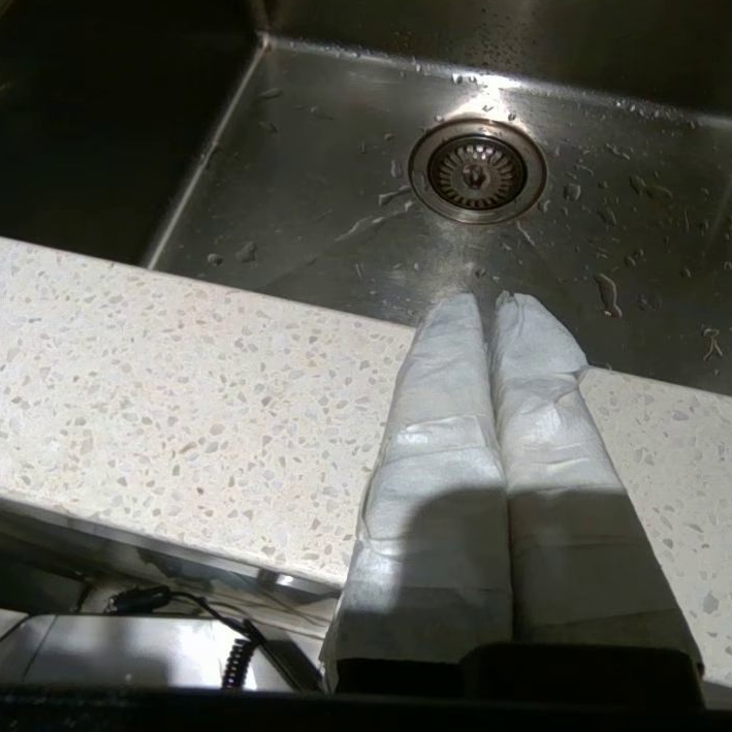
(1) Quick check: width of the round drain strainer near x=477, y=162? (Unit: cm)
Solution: 11.5
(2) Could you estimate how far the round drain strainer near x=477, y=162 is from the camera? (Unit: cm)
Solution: 58.0
